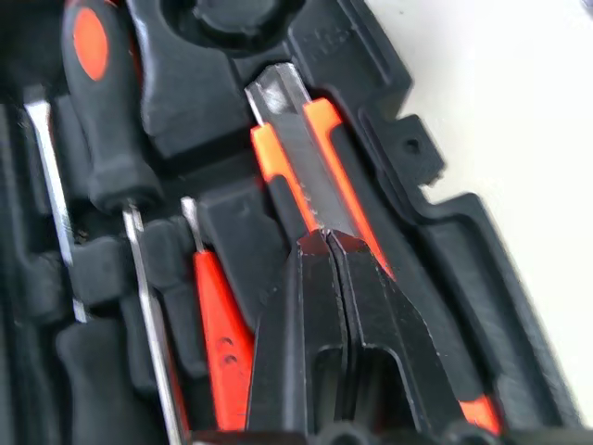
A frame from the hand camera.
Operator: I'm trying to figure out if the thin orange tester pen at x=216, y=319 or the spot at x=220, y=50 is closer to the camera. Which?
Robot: the thin orange tester pen at x=216, y=319
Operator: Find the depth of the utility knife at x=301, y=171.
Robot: 0.113 m
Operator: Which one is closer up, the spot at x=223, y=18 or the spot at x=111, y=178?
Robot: the spot at x=111, y=178
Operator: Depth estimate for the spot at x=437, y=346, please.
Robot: 0.096 m
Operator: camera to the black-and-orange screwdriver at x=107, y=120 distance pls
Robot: 0.123 m
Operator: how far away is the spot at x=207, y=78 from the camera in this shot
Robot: 0.126 m
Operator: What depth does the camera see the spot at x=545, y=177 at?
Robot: 0.122 m
